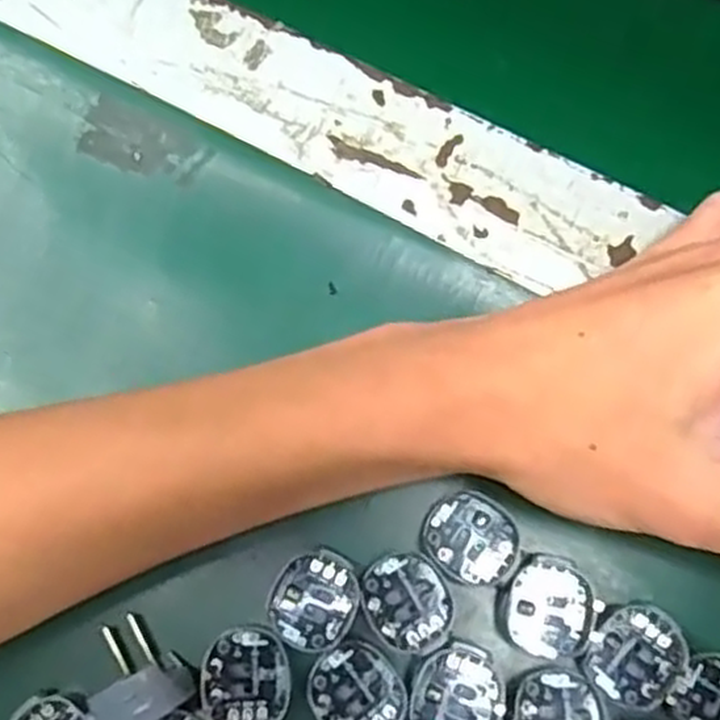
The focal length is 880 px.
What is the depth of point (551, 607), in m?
0.249
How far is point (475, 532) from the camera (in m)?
0.255
